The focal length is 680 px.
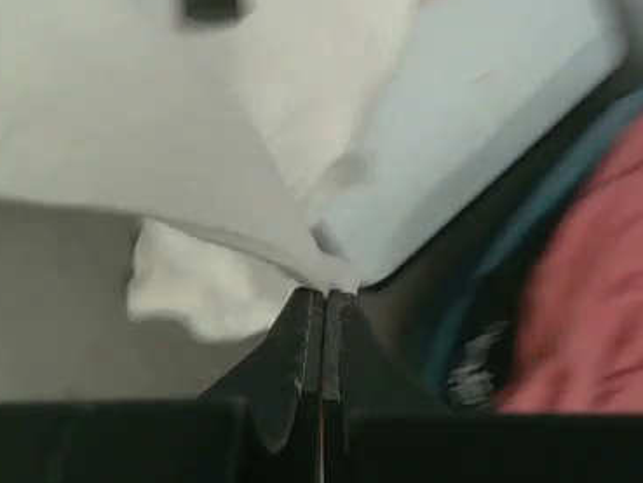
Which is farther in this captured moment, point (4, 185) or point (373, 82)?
point (373, 82)

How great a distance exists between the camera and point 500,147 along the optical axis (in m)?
0.461

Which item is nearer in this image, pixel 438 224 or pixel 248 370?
pixel 248 370

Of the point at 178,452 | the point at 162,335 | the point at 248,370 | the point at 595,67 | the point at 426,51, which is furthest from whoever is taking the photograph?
the point at 595,67

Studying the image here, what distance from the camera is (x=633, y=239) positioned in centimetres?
39.8

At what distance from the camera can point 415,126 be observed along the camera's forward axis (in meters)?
0.425

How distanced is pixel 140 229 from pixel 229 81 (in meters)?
0.089

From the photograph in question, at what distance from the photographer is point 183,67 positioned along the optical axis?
0.340 m

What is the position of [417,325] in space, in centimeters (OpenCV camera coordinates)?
(6.3, 5.4, 44.5)

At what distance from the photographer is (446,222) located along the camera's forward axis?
0.445 meters

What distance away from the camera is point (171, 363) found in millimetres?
369

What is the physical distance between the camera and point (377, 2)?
39.5 cm

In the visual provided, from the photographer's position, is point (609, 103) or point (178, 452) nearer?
point (178, 452)

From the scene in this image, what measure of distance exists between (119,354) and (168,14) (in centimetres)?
17.4

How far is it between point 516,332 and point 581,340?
0.034m

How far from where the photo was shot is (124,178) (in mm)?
316

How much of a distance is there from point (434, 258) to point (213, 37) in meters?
0.199

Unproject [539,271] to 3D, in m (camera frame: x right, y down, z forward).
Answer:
(0.122, 0.016, 0.380)

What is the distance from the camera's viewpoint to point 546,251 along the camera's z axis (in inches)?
14.85

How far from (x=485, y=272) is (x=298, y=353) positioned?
0.914ft

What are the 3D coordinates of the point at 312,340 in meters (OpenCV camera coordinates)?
(-0.001, 0.016, 0.110)

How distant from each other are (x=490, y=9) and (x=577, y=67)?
9.0 centimetres

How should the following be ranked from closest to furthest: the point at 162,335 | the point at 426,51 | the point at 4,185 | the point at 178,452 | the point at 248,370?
the point at 178,452 < the point at 248,370 < the point at 4,185 < the point at 162,335 < the point at 426,51
